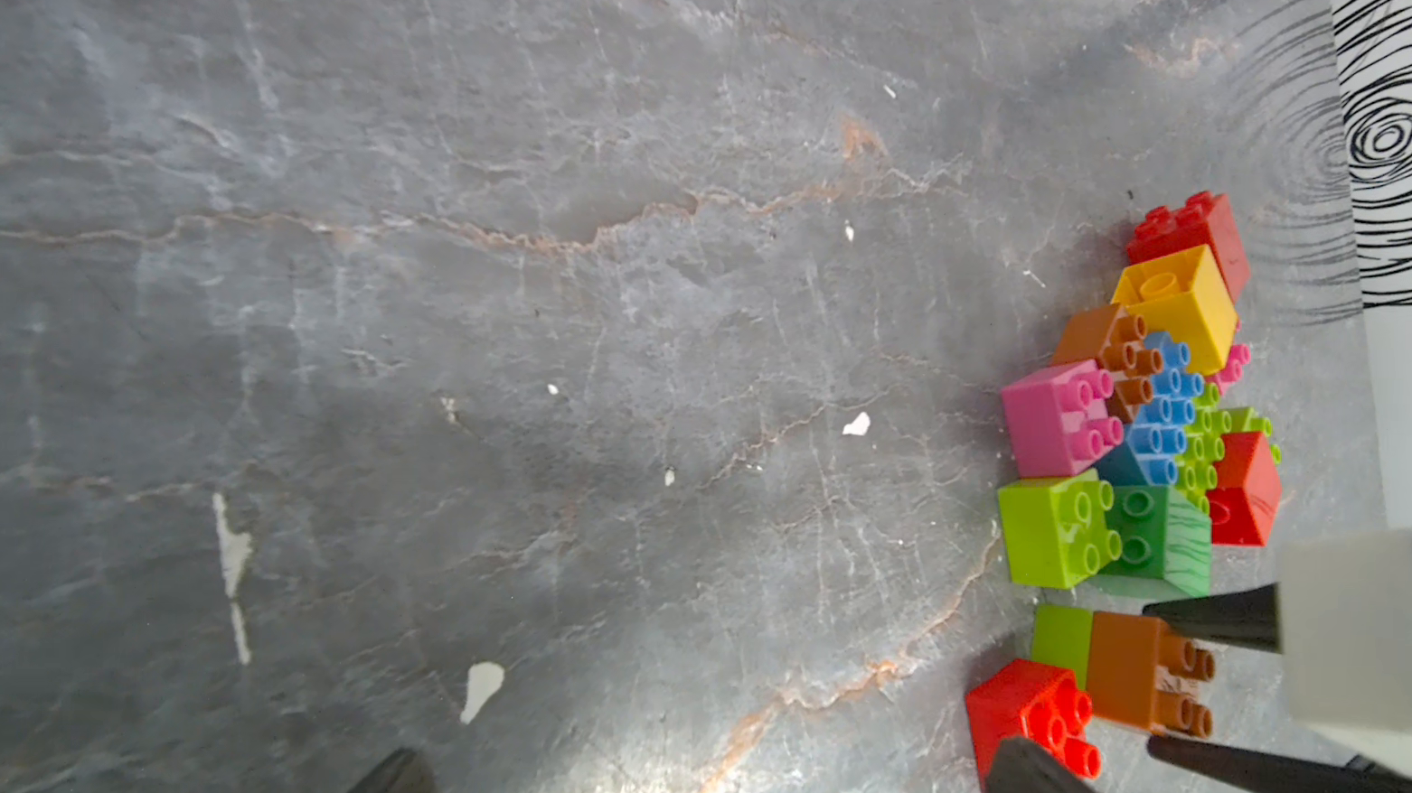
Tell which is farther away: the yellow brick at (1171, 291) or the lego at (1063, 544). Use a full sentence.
Of the yellow brick at (1171, 291) and the lego at (1063, 544), the one with the larger depth is the yellow brick.
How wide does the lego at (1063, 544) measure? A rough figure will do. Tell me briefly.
The lego at (1063, 544) measures 33 millimeters across.
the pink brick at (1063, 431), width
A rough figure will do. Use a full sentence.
The real-world width of the pink brick at (1063, 431) is close to 36 millimeters.
